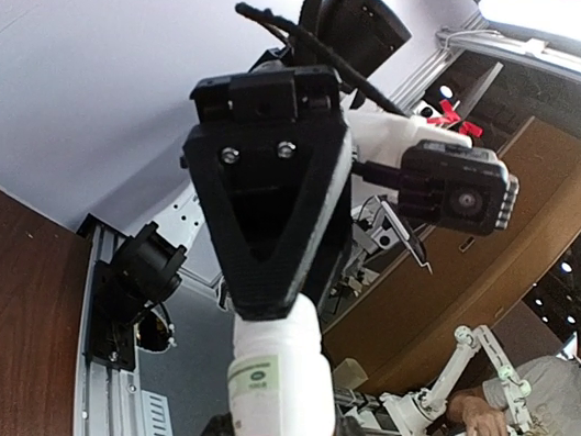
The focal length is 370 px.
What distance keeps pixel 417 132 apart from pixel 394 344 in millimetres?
2671

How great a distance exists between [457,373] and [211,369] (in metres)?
0.653

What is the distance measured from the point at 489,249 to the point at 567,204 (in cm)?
69.2

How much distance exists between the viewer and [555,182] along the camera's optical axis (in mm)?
2199

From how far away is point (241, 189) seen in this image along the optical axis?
0.144 meters

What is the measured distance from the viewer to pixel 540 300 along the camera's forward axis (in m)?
3.953

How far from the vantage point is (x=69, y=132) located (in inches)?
20.77

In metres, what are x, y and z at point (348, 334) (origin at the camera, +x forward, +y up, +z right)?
(2.938, -0.960, 0.488)

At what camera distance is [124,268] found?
0.409 meters

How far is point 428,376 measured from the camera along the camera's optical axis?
2567 mm

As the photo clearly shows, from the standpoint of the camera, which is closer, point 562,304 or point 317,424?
point 317,424

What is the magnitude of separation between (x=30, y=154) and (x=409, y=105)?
0.706 meters

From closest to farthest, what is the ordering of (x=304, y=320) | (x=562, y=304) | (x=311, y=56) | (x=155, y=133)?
1. (x=304, y=320)
2. (x=311, y=56)
3. (x=155, y=133)
4. (x=562, y=304)

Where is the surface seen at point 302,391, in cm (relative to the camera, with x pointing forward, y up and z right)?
(8.3, -4.2, 0.3)

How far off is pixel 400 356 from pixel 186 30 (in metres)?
2.498

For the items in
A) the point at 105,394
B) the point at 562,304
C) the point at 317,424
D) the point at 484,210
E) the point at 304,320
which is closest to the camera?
the point at 317,424

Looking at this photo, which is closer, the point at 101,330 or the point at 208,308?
the point at 101,330

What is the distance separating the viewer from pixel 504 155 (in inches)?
104.50

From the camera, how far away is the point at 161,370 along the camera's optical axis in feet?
1.519

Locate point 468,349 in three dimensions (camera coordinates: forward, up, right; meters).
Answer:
(0.841, -0.333, 0.464)

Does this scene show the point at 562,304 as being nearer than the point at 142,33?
No

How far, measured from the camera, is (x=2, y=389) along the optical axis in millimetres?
258

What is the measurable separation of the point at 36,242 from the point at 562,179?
9.486 feet
